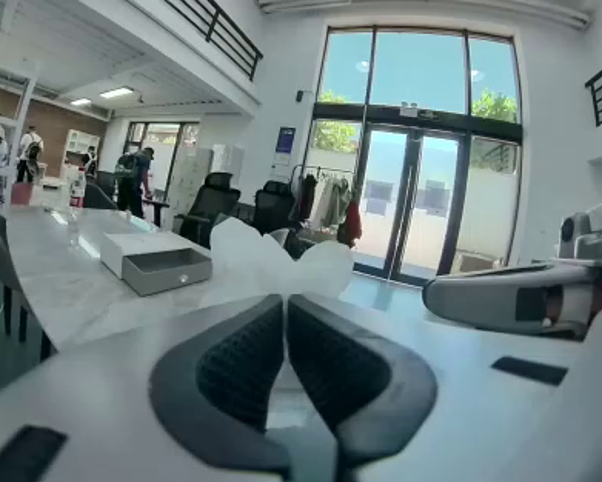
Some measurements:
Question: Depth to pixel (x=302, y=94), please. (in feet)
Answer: ~11.1 feet

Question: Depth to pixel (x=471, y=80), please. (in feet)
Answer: ~8.9 feet

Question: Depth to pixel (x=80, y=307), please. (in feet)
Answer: ~1.2 feet

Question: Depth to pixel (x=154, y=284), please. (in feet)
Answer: ~1.6 feet

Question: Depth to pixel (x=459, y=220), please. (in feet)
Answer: ~10.5 feet

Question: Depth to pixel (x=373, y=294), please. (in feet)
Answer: ~10.0 feet

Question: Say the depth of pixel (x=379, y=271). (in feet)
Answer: ~12.2 feet

